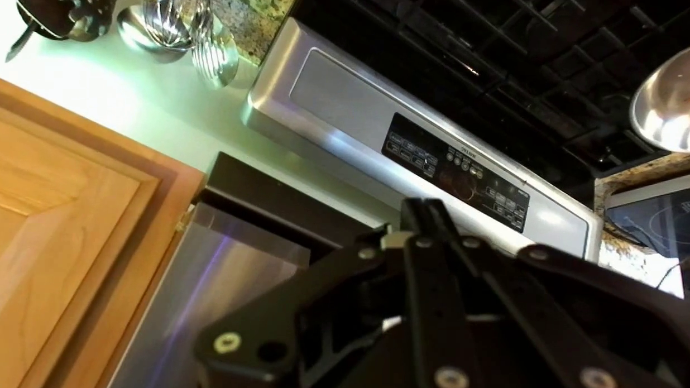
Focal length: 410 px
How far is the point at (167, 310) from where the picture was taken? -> Roughly 8.2 inches
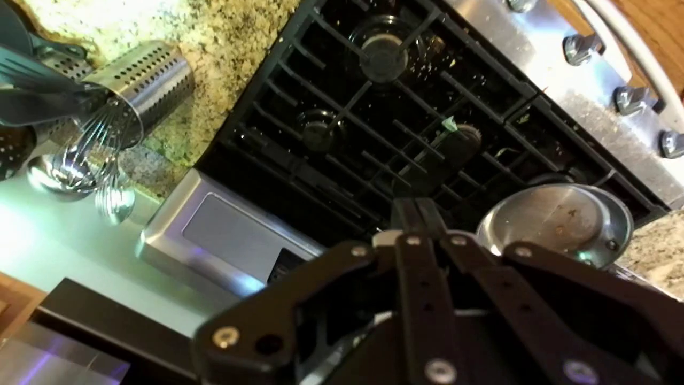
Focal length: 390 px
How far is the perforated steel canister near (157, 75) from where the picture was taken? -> Roughly 25.9 inches
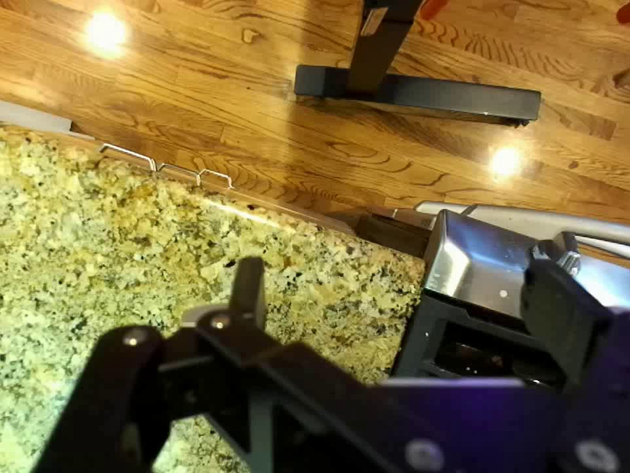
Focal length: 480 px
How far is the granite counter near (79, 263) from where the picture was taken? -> Roughly 20.2 inches
